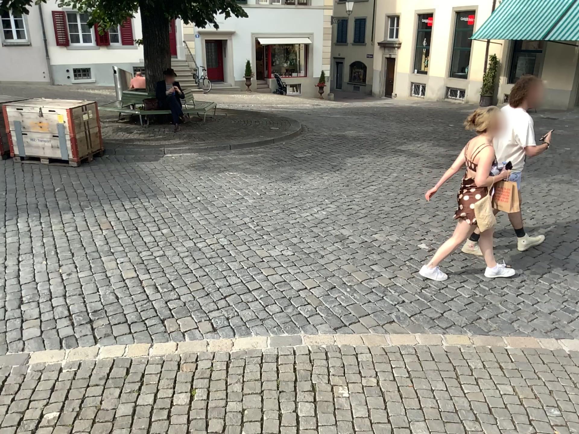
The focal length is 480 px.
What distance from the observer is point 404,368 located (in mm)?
3371

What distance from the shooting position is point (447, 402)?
3029 mm

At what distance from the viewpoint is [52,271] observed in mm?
4594

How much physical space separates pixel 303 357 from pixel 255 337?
17.4 inches

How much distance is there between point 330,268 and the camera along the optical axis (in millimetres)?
4773

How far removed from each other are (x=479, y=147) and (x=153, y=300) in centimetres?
312

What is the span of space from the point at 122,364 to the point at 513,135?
3.99m

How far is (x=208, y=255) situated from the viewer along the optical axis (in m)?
4.95

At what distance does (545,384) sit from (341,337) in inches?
55.8

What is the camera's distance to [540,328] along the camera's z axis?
3.90 meters

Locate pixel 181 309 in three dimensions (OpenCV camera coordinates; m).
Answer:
(-0.87, 0.78, 4.04)

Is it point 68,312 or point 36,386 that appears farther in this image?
point 68,312

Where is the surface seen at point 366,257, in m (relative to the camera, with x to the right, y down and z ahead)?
(0.85, 0.42, 5.00)

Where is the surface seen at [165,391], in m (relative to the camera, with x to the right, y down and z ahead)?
(-0.77, 1.12, 3.10)

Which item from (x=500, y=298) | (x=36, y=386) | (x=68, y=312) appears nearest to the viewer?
(x=36, y=386)

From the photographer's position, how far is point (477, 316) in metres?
4.05

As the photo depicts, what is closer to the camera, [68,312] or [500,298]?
[68,312]

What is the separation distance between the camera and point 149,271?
4.61m

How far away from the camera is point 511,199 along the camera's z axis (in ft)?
14.0

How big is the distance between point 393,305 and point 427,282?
0.56 m

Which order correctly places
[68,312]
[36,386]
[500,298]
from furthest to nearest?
[500,298] > [68,312] > [36,386]

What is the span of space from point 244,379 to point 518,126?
11.3ft
